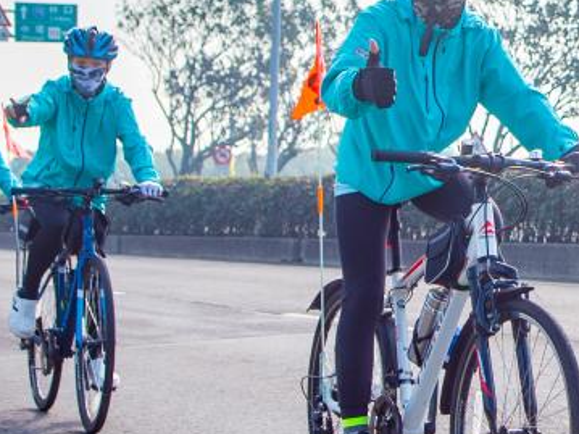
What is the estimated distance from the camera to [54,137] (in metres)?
7.19

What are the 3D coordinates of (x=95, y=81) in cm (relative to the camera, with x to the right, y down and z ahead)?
(-99, -69, 703)

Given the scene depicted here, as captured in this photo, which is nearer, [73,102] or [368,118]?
[368,118]

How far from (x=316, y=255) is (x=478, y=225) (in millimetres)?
22508

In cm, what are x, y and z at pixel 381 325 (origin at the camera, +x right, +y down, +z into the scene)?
(30, 35, 449)

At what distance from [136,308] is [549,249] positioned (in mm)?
7404

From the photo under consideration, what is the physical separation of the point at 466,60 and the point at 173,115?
166 feet

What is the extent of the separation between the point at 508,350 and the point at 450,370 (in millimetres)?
288

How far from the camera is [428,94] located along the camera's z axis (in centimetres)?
439

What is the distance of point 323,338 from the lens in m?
4.98

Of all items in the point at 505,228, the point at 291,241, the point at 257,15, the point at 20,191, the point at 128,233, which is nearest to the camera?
the point at 505,228

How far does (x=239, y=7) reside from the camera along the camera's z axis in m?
55.2

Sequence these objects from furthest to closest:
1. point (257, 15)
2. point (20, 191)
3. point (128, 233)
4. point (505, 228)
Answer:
point (257, 15) → point (128, 233) → point (20, 191) → point (505, 228)

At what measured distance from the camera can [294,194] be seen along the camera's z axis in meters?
27.9

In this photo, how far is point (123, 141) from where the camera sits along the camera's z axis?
23.8 ft

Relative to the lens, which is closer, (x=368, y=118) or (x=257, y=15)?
(x=368, y=118)

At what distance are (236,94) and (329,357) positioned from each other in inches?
1987

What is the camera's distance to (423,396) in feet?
14.1

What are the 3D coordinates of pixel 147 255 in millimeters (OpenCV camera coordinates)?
(-3383, 922, 32894)

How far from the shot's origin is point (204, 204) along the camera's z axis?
31912mm

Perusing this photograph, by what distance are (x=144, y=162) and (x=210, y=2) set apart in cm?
4865

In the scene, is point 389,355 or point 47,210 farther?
point 47,210

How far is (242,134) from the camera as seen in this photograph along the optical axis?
2221 inches
